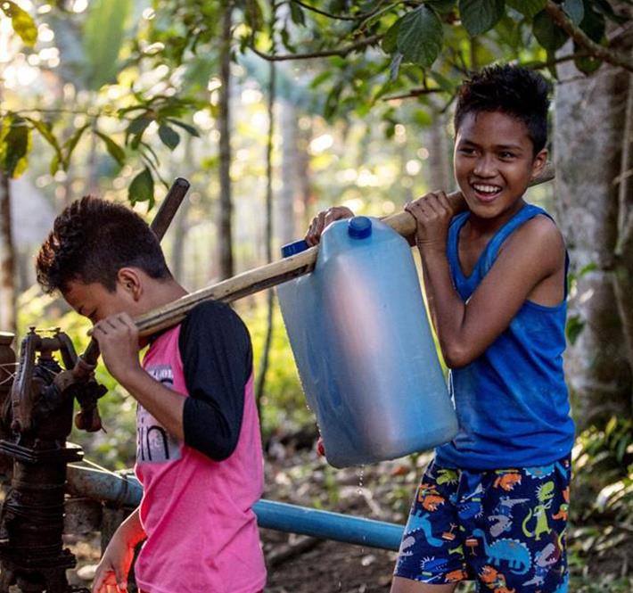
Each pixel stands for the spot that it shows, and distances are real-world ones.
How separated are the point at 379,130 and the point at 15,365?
22.6 metres

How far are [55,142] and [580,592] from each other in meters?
2.28

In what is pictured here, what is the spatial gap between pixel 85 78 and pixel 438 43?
10728mm

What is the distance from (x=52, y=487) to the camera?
7.07 feet

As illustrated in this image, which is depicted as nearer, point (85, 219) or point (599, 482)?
point (85, 219)

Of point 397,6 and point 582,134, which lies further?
point 582,134

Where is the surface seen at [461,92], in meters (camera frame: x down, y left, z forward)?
(-0.45, -0.32, 2.29)

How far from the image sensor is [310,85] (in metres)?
4.96

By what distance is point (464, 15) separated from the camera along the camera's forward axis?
2453 mm

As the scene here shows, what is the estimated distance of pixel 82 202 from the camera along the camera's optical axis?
200 cm

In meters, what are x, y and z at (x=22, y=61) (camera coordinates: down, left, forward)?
(-1.64, 2.05, 7.26)

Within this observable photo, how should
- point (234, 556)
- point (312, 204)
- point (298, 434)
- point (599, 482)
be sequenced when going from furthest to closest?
point (312, 204), point (298, 434), point (599, 482), point (234, 556)

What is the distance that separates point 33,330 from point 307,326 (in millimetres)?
541

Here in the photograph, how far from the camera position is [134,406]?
25.7ft

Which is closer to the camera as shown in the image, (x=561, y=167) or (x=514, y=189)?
(x=514, y=189)

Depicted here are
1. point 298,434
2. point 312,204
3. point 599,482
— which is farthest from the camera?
point 312,204

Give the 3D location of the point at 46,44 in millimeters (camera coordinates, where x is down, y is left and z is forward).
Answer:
(-3622, 3871, 14945)

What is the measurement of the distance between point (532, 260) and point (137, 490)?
1115 mm

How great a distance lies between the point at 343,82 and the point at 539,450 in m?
2.91

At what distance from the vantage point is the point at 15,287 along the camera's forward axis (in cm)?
623

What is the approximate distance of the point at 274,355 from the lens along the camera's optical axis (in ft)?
32.2

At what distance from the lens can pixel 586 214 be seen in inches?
176

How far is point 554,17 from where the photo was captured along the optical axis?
2854 mm
